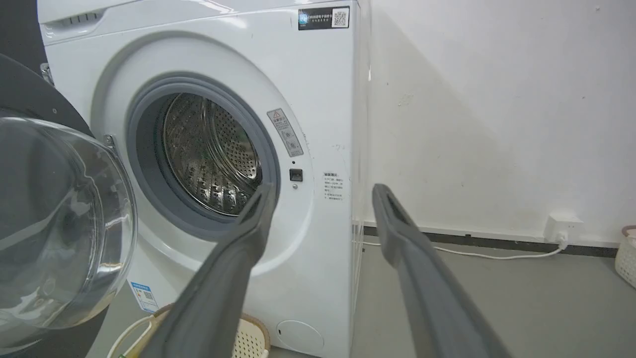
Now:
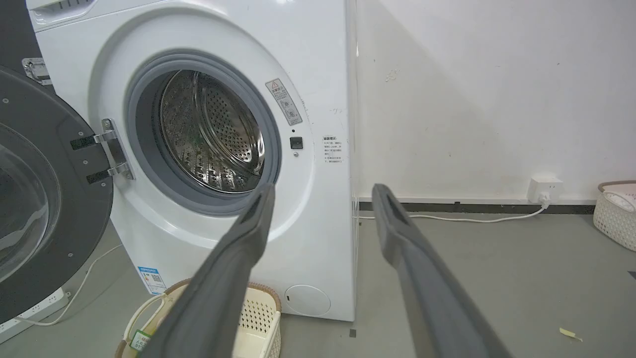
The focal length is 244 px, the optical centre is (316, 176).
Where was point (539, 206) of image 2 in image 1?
[556, 245]
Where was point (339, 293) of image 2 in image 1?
[333, 332]
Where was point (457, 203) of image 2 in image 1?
[468, 235]
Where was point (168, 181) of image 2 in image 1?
[165, 200]
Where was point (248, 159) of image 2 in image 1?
[253, 175]
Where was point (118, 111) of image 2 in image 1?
[119, 128]
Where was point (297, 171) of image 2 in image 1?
[296, 204]
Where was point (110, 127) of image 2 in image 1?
[111, 143]
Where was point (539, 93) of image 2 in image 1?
[562, 127]
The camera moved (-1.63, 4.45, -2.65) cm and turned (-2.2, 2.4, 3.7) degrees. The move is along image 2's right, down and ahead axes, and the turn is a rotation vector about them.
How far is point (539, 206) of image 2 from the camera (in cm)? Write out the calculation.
Same point in image 1: (556, 245)
Lens distortion: too large to triangulate
Depth by eye ≈ 89.8 cm
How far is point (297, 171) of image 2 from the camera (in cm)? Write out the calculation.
Same point in image 1: (296, 204)
Lens distortion: small
With the camera's turn undone = (296, 204) rotated by (2.2, -2.4, -3.7) degrees = (287, 196)
Parallax in y = 196 − 171 = 25 px
Pixels from centre = 196 − 176 = 20 px
Depth = (focal length × move down − pixels from centre × move ahead) ÷ parallax = (244 × 4.45 − 20 × (-2.65)) ÷ 25 = (1085.8 − (-53)) ÷ 25 = 1138.8 ÷ 25 = 45.6 cm
